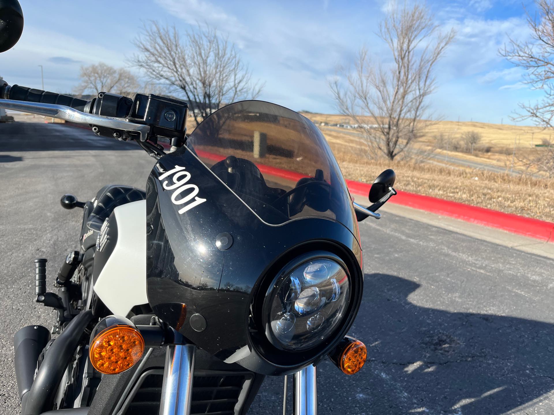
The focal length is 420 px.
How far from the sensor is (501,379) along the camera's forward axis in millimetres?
2635

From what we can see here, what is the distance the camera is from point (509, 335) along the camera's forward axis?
3184 millimetres

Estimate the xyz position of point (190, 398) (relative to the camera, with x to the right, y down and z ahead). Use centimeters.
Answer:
(-24, 54, 119)

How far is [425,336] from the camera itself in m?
3.10

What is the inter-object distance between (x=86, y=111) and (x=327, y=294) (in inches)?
43.7

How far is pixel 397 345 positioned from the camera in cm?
297

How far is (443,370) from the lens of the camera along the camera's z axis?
271cm

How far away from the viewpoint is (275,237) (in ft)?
3.76

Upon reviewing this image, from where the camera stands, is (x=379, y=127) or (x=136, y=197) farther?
(x=379, y=127)

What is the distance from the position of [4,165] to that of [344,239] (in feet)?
39.4

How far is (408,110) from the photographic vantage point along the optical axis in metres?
19.0

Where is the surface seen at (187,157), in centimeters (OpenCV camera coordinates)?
(-31, -17, 144)

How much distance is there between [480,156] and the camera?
47562 millimetres

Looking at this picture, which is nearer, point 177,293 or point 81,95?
point 177,293

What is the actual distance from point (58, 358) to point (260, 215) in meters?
0.94

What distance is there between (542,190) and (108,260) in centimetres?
987

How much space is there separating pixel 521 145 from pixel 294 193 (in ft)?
194

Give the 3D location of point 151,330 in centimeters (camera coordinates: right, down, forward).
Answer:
(-36, 36, 123)

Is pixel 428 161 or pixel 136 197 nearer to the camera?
pixel 136 197

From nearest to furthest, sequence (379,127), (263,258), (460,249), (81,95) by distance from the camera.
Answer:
(263,258) < (81,95) < (460,249) < (379,127)

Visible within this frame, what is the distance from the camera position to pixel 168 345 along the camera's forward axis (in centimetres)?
126

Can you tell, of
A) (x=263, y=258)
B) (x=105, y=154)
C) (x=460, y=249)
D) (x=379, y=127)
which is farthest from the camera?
(x=379, y=127)

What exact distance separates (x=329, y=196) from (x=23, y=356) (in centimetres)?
157
